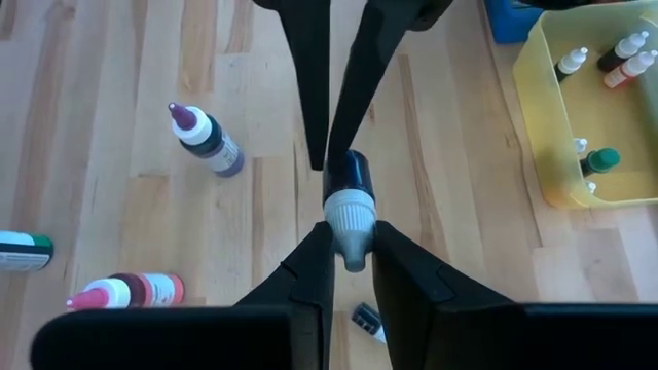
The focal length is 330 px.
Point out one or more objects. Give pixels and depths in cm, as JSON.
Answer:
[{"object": "yellow tray", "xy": [607, 113], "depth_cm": 34.3}, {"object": "small dark bottle", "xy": [348, 185], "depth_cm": 11.0}]

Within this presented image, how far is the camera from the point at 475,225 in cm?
32.1

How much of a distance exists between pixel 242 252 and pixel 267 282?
0.27m

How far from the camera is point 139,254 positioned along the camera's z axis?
32.6cm

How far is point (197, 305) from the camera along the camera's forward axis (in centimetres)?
31.1

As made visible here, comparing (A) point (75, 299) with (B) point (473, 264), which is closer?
(A) point (75, 299)

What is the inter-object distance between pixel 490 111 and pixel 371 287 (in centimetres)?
22.1

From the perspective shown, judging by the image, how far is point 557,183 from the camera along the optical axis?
0.978 feet

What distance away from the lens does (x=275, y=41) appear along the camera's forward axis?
0.39m

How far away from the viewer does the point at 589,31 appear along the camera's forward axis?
12.71 inches

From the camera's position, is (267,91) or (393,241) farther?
(267,91)

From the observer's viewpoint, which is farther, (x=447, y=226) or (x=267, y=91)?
(x=267, y=91)

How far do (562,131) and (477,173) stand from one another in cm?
8.1

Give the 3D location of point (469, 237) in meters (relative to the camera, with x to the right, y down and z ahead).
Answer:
(0.135, 0.051, 0.318)

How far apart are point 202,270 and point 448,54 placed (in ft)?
1.14

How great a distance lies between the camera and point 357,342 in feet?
0.98

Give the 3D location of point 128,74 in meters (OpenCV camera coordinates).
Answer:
(-0.230, -0.127, 0.381)

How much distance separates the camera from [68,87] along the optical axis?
0.38m
